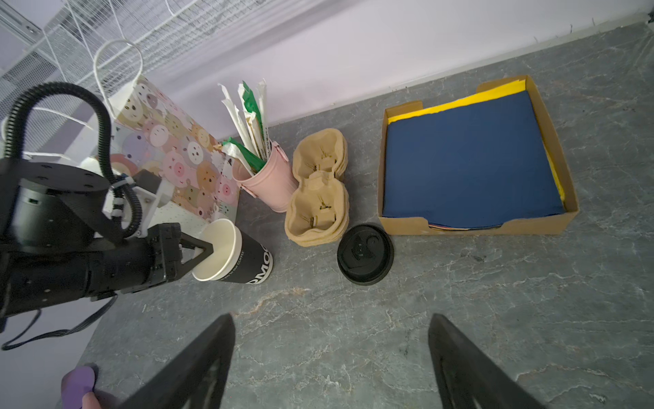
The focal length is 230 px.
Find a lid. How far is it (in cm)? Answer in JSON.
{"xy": [364, 256], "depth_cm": 34.0}
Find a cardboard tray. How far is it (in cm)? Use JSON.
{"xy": [550, 225], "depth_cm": 25.3}
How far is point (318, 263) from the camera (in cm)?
39.0
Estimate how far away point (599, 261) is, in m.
0.246
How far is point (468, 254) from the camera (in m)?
0.301
